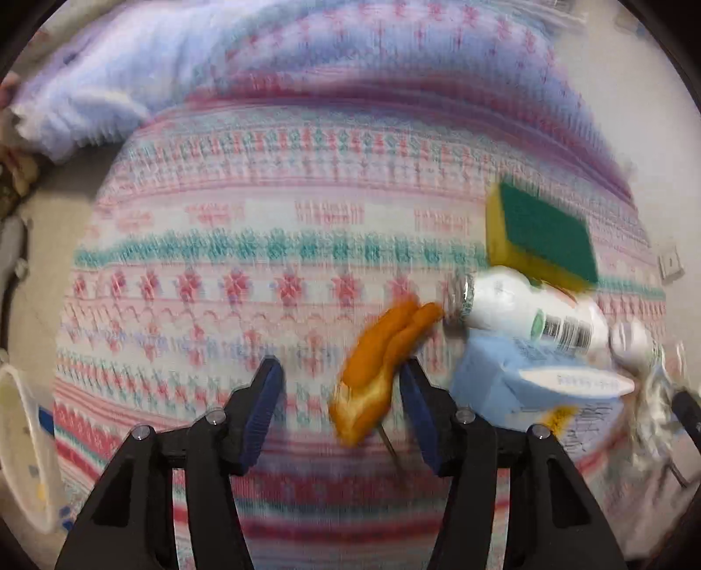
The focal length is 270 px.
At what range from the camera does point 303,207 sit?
5.94 inches

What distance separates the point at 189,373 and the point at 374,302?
0.10m

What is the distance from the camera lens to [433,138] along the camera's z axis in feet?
0.61

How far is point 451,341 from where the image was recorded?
0.424 ft

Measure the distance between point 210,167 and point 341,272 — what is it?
12.5cm

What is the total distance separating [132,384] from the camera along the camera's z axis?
0.11 m

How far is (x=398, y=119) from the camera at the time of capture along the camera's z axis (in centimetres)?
19.0

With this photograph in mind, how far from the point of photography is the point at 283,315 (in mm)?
128

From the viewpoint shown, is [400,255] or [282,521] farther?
[400,255]

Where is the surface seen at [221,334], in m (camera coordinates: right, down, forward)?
(-0.060, 0.019, 0.122)

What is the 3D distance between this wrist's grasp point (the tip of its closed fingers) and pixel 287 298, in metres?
0.04

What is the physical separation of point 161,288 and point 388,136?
19.1cm

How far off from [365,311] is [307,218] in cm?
6.2

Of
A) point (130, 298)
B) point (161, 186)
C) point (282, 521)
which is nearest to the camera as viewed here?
point (282, 521)

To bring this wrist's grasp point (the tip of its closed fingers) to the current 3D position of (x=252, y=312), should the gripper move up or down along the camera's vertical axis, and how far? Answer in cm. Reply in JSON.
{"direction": "up", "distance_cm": 2.6}

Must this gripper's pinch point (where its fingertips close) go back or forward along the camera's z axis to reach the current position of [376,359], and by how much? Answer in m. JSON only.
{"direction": "back", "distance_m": 0.021}

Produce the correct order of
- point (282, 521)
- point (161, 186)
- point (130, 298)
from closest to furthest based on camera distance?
point (282, 521) → point (130, 298) → point (161, 186)

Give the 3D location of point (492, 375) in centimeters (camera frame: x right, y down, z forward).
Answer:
(5.3, 2.8, 8.2)

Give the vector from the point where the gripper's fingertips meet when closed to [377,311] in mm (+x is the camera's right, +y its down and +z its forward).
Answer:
(18, -27, 2)

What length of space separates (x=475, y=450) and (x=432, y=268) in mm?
102

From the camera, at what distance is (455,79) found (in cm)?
15.6

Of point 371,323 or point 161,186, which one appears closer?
point 371,323

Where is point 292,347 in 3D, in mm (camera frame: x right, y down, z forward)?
(-24, 24, 123)

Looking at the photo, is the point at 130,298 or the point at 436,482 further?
the point at 130,298

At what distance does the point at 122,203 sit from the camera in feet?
0.49

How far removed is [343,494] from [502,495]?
0.09 meters

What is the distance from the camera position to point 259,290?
131 mm
